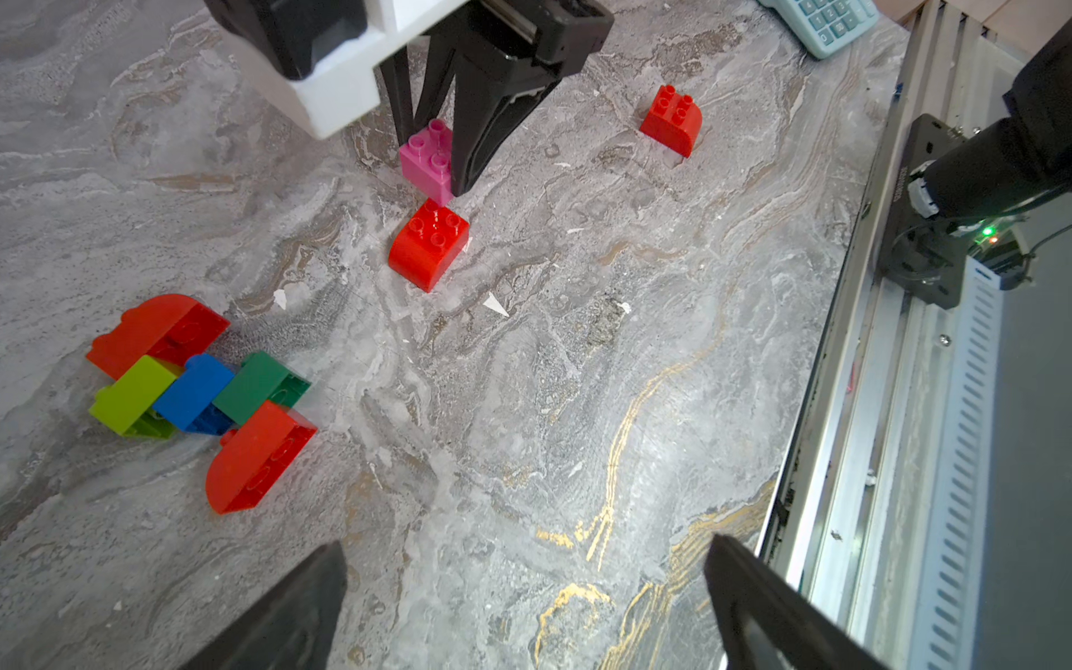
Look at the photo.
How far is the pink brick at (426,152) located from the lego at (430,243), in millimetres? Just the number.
49
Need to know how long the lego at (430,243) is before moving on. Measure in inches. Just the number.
1.9
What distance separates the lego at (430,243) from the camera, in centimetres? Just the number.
23.2
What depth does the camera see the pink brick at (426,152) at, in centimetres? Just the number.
20.4
